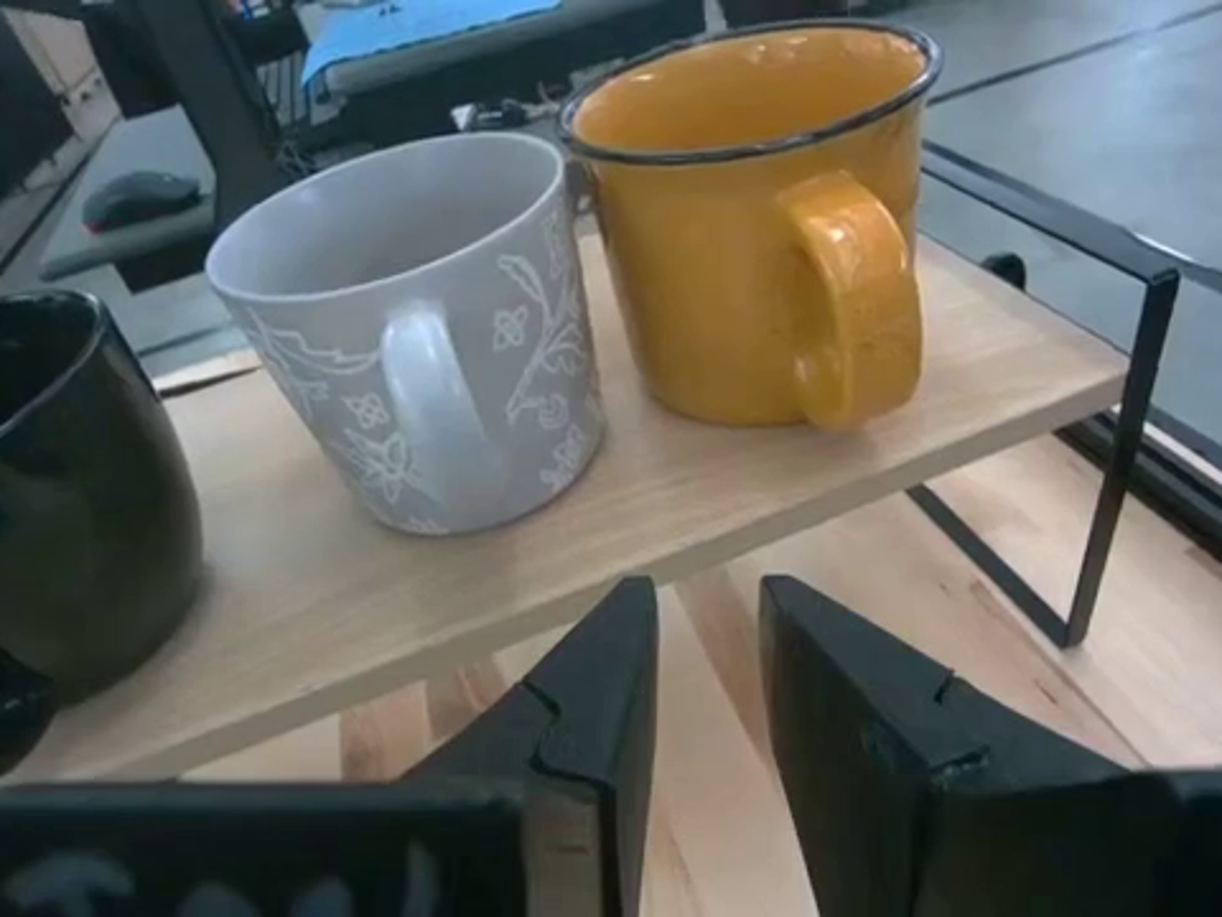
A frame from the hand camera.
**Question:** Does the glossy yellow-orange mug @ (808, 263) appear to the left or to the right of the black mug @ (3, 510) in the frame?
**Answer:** right

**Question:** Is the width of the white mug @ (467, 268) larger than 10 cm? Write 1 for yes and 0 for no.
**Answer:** 0

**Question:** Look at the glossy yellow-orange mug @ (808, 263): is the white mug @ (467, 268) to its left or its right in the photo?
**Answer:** left

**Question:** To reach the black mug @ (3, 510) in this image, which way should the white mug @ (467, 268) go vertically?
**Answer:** down

